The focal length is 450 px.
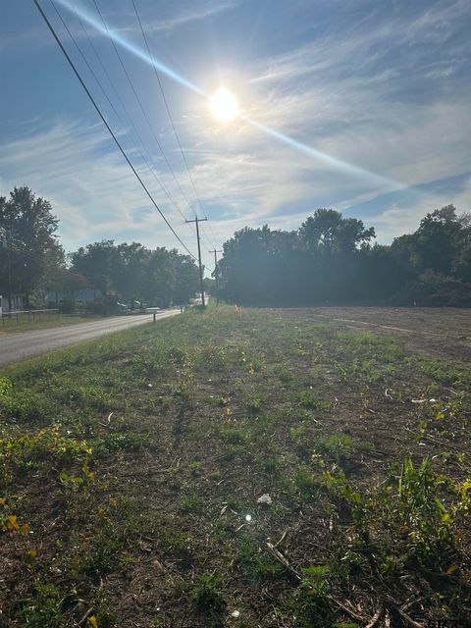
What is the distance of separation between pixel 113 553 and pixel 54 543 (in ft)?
1.89

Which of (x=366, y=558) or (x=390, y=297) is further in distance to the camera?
(x=390, y=297)

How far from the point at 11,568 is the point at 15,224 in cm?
7174

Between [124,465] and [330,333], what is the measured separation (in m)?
16.1

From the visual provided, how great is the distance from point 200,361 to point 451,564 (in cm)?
1026

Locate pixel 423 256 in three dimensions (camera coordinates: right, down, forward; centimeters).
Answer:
(2890, -883, 6944)

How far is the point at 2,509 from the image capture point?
4426 mm

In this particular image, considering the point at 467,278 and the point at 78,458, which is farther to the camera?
the point at 467,278

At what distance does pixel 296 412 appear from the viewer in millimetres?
7504

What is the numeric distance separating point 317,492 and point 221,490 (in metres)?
1.03

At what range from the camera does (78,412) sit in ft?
25.4

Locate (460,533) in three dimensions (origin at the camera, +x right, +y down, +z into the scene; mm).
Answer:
(1756, 1711, 3521)

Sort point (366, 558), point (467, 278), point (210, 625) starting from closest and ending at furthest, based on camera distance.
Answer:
point (210, 625) → point (366, 558) → point (467, 278)

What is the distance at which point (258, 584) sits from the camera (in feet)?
10.8

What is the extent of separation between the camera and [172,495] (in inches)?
186

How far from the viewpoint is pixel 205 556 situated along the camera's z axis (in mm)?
3623

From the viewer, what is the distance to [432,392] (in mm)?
8594

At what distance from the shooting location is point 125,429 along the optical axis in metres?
7.05

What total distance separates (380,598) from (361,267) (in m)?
76.8

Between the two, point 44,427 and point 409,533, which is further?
point 44,427

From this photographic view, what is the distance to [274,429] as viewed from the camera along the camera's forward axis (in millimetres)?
6719

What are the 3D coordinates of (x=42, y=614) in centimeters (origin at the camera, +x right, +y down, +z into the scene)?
(-126, 197, 296)

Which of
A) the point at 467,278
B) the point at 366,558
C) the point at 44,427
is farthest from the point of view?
the point at 467,278
